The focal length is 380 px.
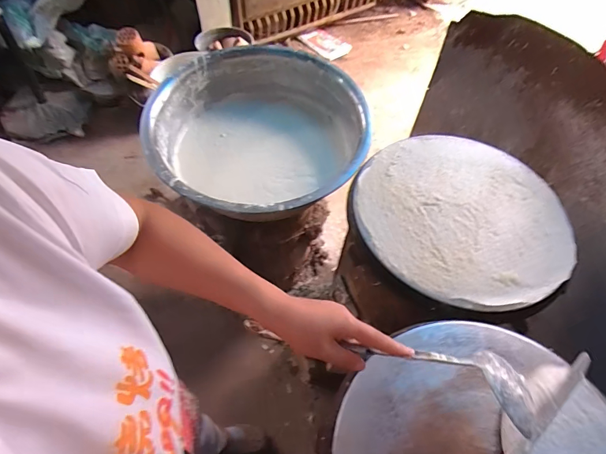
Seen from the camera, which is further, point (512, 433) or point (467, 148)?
point (467, 148)

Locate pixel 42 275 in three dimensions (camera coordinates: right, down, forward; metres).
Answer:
(-0.164, 0.031, 0.239)

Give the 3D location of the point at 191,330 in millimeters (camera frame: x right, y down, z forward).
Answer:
(-432, 403, 1469)

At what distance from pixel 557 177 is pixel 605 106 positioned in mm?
183

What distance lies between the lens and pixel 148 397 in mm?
306

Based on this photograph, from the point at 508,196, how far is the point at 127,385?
26.37 inches

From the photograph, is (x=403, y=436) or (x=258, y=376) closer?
(x=403, y=436)

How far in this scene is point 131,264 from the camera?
41.2 cm

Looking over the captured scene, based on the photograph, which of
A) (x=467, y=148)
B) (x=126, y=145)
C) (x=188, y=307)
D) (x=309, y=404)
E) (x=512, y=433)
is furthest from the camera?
(x=126, y=145)

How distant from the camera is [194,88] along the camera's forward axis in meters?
1.125

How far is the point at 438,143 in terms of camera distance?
30.13 inches

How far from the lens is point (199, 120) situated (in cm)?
116.5

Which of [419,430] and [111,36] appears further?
[111,36]

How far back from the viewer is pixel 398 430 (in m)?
0.463

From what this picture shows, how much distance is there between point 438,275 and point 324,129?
2.257 feet

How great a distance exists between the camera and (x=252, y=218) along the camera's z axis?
979 mm

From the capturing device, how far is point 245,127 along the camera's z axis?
1168mm

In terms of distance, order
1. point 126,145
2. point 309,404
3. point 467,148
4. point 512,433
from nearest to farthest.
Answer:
point 512,433
point 467,148
point 309,404
point 126,145

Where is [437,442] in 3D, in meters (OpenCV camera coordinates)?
(0.161, 0.258, 0.453)

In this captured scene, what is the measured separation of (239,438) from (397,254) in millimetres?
935

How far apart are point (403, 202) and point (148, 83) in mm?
1051

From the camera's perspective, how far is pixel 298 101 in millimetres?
1171

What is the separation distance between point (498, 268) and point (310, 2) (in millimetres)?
2542
